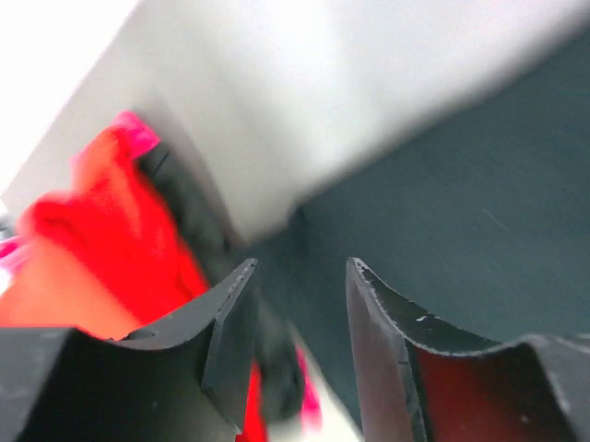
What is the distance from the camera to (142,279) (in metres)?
0.197

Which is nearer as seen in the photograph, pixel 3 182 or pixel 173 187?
pixel 173 187

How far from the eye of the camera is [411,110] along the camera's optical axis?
0.631 feet

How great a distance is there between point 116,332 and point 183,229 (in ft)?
0.234

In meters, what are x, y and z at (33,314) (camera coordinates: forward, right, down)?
(0.235, -0.176, 0.061)

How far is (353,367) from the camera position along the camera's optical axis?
9.67 inches

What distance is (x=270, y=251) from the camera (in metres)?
0.242

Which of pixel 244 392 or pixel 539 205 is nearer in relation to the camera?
pixel 244 392

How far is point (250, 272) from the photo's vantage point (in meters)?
0.128

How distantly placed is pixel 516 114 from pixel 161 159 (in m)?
0.198

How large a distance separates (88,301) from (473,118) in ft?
0.746

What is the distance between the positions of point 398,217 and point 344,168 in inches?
1.71

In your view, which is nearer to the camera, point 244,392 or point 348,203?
point 244,392

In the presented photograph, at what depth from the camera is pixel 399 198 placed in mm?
208

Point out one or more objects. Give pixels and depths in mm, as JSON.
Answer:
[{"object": "black cloth", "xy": [461, 203], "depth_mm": 197}, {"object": "red shirt", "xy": [101, 239], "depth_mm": 194}]

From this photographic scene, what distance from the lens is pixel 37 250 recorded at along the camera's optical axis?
19.1 cm

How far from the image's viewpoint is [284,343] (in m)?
0.235

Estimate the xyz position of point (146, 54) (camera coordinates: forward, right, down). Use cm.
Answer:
(24.1, -10.4, -11.3)
